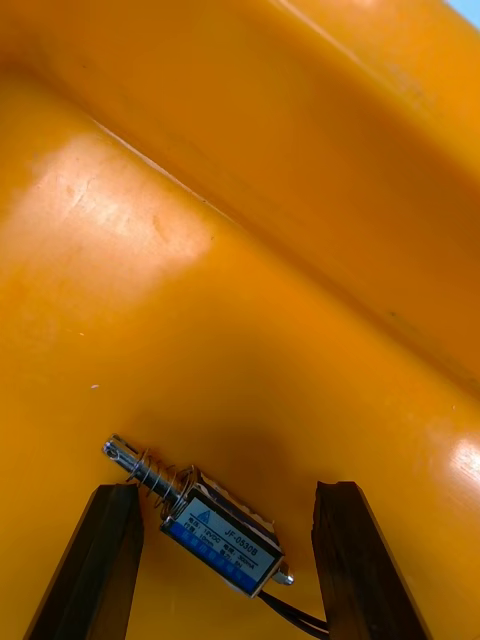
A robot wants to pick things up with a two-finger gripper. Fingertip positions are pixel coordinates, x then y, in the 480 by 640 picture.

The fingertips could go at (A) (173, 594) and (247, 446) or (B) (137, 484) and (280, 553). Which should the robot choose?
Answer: A

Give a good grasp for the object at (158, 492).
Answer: [[149, 565], [238, 450]]

